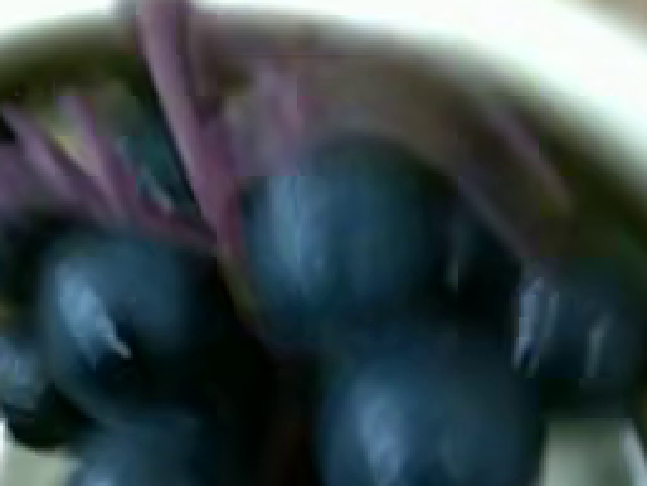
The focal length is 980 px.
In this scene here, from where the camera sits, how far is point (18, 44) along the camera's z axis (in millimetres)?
96

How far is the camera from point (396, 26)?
8.7 cm

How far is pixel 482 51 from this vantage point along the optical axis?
0.279ft

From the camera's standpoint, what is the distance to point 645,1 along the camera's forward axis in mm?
153

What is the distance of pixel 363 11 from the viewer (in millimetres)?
87

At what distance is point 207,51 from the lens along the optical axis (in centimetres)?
9.4

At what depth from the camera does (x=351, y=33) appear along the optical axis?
0.089m

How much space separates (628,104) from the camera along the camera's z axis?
3.23 inches

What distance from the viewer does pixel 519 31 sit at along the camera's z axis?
0.083 meters
